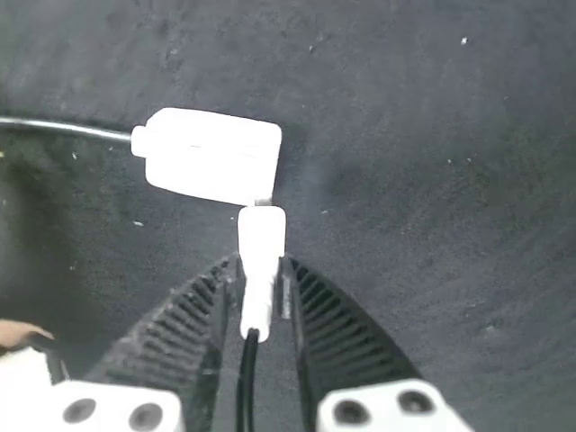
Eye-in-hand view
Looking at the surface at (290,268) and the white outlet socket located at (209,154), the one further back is the white outlet socket located at (209,154).
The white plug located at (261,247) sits 136mm from the camera.
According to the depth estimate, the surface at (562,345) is 213mm from the camera.
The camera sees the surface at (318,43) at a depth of 149mm.
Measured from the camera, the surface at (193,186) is 158mm away.
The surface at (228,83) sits 156mm from the camera.
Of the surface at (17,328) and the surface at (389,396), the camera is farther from the surface at (17,328).
